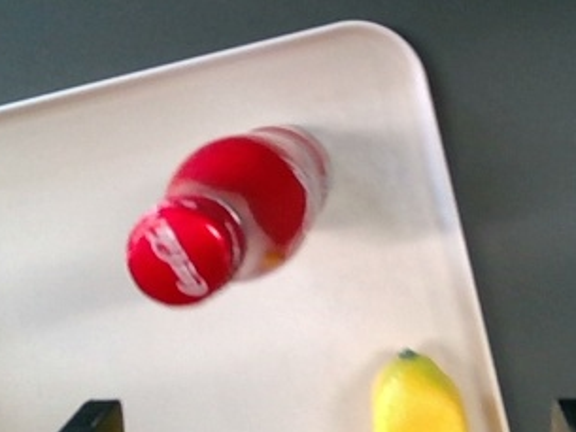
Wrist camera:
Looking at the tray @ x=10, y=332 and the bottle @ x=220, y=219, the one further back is the tray.
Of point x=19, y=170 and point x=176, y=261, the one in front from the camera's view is point x=176, y=261.
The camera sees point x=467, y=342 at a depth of 36 cm.
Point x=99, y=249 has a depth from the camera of 38 cm.
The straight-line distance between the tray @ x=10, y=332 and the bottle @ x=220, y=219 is 24 cm.
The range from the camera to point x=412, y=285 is 36 cm.
